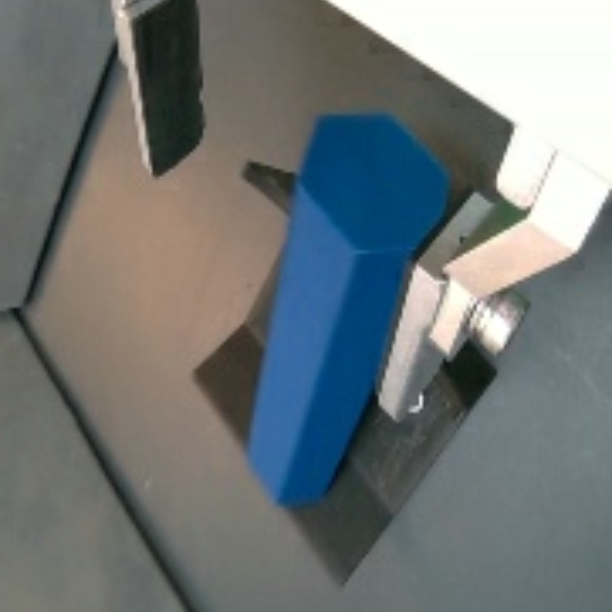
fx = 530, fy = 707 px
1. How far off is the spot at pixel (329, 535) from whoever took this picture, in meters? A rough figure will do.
approx. 0.27m
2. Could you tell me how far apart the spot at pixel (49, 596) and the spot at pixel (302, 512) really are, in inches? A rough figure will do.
approx. 8in
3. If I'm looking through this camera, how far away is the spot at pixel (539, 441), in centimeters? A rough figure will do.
approx. 26cm
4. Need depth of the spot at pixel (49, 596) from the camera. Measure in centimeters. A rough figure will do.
approx. 34cm
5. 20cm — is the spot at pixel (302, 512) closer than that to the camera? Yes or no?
no
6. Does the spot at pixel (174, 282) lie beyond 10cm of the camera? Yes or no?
yes
